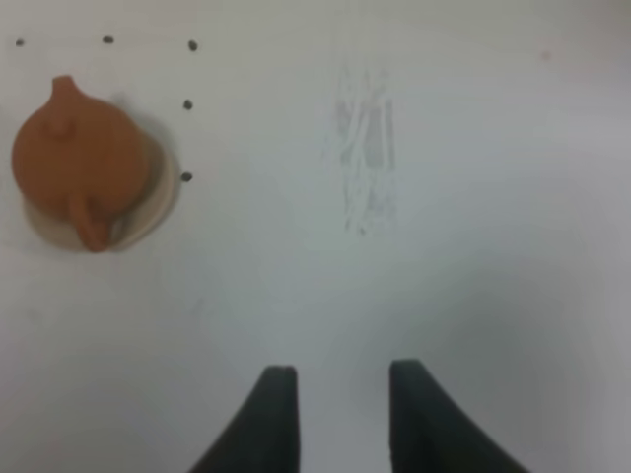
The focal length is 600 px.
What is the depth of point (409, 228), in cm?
43.0
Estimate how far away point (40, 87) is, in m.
0.49
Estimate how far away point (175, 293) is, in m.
0.41
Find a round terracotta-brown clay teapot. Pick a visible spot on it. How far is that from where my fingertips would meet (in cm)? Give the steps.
Where the fingertips would meet: at (329, 387), depth: about 12.0 cm
Round terracotta-brown clay teapot: at (80, 160), depth: about 37.9 cm
Forward = object depth - fingertip depth = 37.9 - 12.0 = 25.9 cm
Right of the fingertips: about -15.1 cm
Down from the fingertips: about -7.9 cm
Distance = sqrt(forward^2 + right^2 + down^2) = sqrt(25.9^2 + (-15.1)^2 + (-7.9)^2) = 31.0 cm
